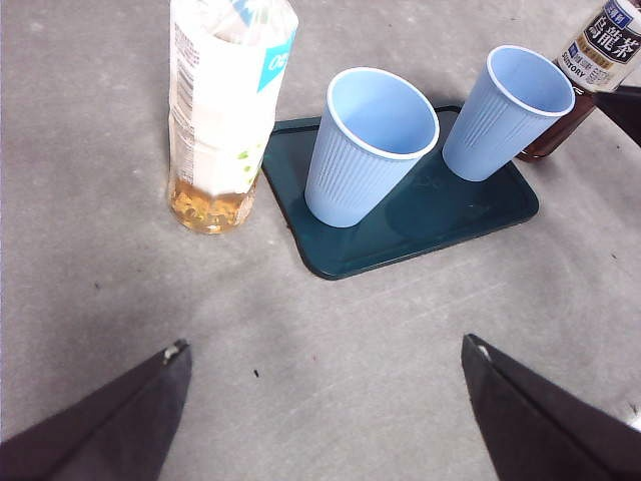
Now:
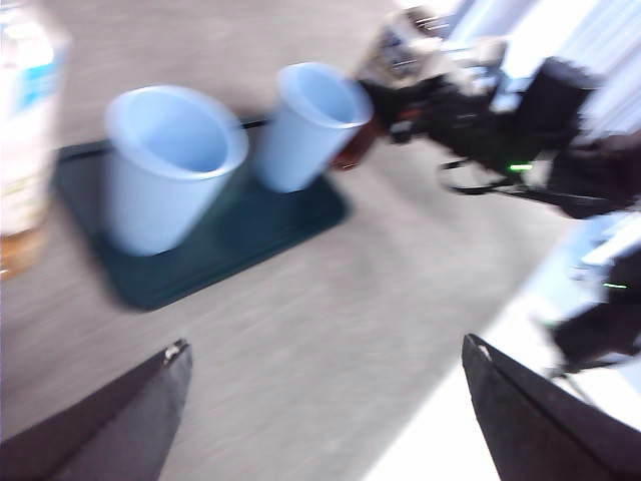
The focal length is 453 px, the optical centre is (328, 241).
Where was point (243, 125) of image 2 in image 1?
[435, 109]
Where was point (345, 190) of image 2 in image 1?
[532, 185]
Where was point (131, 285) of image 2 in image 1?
[320, 253]
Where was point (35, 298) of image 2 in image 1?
[243, 252]
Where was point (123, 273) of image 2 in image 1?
[314, 241]
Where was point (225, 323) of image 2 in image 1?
[401, 304]
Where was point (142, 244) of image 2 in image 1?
[334, 216]
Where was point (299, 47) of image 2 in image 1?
[495, 31]
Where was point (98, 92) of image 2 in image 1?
[304, 74]
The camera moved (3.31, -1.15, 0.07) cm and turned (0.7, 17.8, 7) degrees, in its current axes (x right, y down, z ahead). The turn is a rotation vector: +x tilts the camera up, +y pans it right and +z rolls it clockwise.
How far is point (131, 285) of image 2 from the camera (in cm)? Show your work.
Match in image 1: (320, 253)
Lens distortion: small
With the camera's turn undone = (320, 253) rotated by (-0.7, -17.8, -7) degrees = (176, 269)
Shift in x = 176 - 131 = 45 px
Pixels from centre = 176 - 328 = -152 px
Depth = (focal length × move right - pixels from centre × move ahead) / shift = (453 × 3.31 - (-152) × 0.07) / 45 = (1499.43 - (-10.64)) / 45 = 1510.07 / 45 = 33.6 cm
